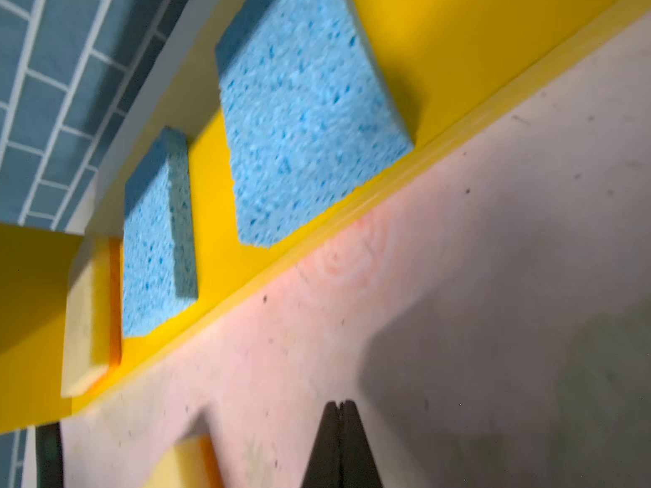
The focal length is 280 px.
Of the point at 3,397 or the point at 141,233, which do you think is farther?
the point at 3,397

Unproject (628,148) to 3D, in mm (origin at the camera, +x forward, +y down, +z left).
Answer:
(71, -23, -79)

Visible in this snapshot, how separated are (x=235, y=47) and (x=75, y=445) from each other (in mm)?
410

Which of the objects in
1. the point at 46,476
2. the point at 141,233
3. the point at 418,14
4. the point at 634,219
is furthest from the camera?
the point at 46,476

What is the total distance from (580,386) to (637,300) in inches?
0.95

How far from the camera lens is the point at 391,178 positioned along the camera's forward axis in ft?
0.359

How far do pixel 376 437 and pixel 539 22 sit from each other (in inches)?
5.22

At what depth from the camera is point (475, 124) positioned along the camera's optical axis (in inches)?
3.62

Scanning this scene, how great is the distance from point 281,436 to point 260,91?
149mm

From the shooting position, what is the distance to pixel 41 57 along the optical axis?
0.335m

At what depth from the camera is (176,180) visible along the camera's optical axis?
0.190 metres

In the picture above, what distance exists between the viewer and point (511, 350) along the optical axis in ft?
0.260

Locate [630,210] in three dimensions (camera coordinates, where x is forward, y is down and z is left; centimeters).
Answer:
(6.9, -0.8, -7.7)

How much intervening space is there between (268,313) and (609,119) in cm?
14.4

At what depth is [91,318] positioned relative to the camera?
0.738 feet

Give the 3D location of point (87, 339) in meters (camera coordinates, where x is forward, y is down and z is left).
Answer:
(0.222, 0.068, 0.181)

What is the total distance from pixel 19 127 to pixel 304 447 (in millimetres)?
526

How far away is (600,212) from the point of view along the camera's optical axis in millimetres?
72

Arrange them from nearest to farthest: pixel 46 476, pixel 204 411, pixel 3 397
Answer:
pixel 204 411 → pixel 3 397 → pixel 46 476

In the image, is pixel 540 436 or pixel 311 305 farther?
pixel 311 305

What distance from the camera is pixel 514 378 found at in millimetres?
78

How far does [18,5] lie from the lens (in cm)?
29.6

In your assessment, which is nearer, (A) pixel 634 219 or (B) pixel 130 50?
(A) pixel 634 219
